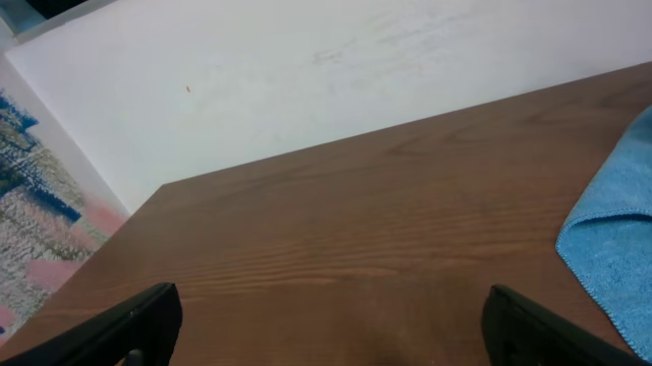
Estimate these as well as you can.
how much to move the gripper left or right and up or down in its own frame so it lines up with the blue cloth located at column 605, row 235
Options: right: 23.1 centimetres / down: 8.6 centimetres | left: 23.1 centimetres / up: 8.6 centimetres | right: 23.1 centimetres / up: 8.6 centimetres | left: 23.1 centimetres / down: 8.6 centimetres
right: 23.1 centimetres / down: 8.6 centimetres
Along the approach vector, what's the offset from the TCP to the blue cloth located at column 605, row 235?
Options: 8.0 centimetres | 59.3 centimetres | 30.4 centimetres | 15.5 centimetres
15.5 centimetres
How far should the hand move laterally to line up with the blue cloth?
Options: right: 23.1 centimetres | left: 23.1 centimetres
right: 23.1 centimetres
